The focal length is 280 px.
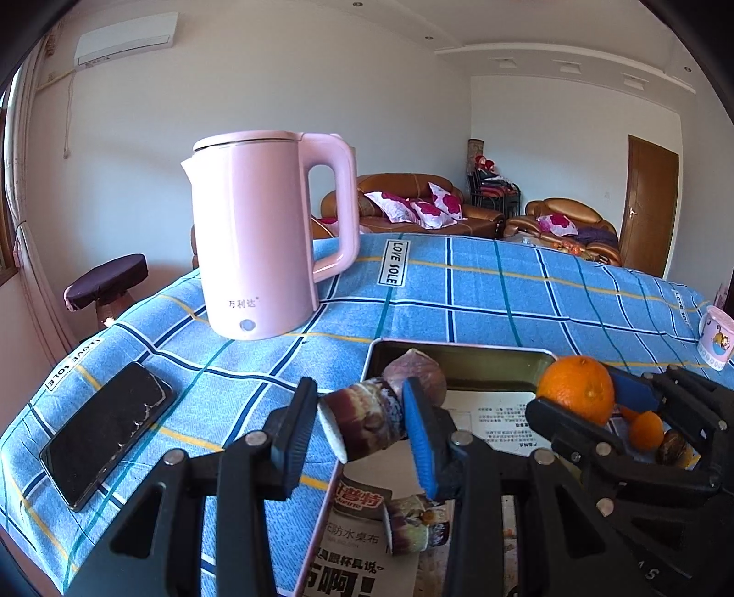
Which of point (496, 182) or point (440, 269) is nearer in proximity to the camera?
point (440, 269)

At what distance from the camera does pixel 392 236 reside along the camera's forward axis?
1.405 feet

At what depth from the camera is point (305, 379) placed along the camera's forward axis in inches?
4.51

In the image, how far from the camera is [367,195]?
7.454 feet

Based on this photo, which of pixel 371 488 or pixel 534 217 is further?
pixel 534 217

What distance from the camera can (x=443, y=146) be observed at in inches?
127.94

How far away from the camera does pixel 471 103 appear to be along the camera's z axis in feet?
10.895

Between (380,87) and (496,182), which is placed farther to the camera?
(496,182)

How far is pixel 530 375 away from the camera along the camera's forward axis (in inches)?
7.76

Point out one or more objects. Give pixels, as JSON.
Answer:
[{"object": "dark brown fruit", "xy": [672, 449]}]

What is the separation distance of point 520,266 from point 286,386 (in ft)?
1.180

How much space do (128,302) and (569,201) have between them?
459.2 cm

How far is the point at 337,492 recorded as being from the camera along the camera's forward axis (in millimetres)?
135

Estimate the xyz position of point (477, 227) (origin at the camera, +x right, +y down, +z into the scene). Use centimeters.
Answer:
(121.9, -89.7, 262.0)

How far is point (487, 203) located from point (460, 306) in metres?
3.780

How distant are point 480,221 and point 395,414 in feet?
10.549

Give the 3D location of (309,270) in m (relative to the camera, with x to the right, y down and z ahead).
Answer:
(-0.056, -0.050, 0.312)

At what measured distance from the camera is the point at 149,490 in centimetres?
4.8
